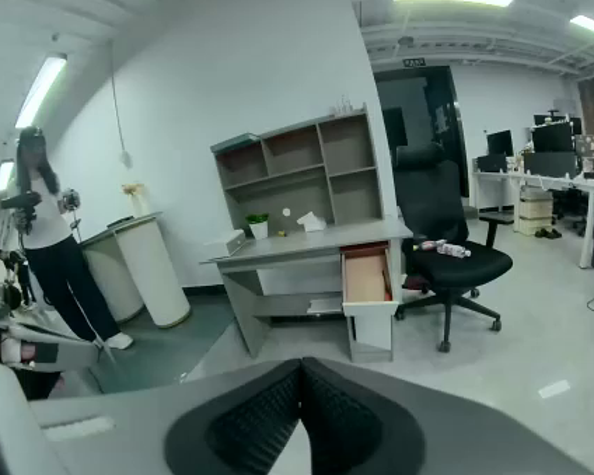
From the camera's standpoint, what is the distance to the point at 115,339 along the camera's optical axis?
40.27 inches

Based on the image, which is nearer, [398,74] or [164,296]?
[164,296]

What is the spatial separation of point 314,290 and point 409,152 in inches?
44.87

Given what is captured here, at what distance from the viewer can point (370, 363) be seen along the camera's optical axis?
0.98 metres

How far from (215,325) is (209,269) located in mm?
510

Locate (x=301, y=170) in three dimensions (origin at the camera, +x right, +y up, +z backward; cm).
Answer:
(2.4, 35.0, -107.9)

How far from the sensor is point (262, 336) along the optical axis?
133.1 centimetres

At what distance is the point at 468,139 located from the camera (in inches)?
105.38

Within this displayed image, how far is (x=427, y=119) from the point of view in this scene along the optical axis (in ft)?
10.62

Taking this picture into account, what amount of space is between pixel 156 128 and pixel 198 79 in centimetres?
48.4

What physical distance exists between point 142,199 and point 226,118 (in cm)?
98.9

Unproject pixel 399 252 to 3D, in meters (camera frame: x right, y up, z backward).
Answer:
(0.624, -0.087, -1.199)

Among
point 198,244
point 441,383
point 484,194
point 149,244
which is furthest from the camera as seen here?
point 484,194

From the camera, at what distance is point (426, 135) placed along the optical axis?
3.32 m

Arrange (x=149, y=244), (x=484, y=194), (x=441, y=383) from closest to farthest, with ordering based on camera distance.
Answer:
(x=441, y=383), (x=149, y=244), (x=484, y=194)

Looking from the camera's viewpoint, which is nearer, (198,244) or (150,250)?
(150,250)

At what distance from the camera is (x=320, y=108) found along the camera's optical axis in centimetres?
107.3

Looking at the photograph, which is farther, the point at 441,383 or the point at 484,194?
the point at 484,194

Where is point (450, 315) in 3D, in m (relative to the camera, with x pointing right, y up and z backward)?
(0.885, -0.439, -1.000)

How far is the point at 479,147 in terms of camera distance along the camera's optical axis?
2.65 m

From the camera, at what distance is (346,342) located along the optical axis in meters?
1.18

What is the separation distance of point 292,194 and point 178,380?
114.5 cm

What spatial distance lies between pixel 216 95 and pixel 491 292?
91.77 inches
